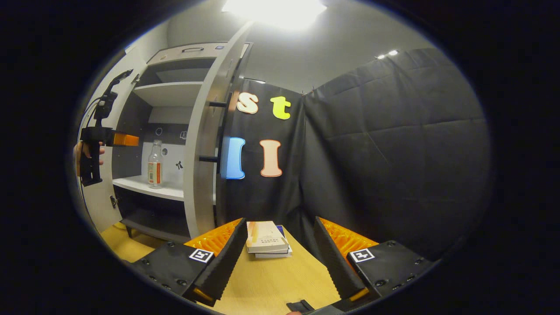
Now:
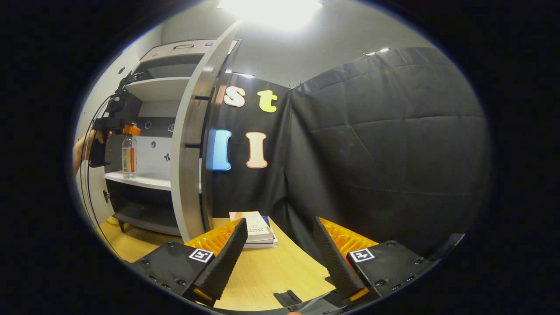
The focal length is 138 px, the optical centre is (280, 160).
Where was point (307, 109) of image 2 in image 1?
[321, 116]
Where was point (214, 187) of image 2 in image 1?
[228, 196]
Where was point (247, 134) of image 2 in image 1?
[261, 142]
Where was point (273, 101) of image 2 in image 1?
[286, 108]
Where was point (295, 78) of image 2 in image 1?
[308, 83]
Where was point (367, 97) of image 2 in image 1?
[383, 103]
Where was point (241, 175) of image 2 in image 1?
[255, 184]
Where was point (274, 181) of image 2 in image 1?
[289, 190]
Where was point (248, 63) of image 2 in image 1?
[258, 68]
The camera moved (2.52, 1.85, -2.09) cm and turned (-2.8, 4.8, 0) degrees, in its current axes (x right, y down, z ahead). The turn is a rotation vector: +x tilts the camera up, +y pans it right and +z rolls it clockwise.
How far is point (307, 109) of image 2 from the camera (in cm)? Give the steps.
In image 1: (321, 116)
Lens distortion: too large to triangulate
Depth by eye ~ 103.6 cm
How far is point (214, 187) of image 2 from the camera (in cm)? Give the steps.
In image 1: (228, 196)
Lens distortion: too large to triangulate
Depth by eye ~ 83.1 cm
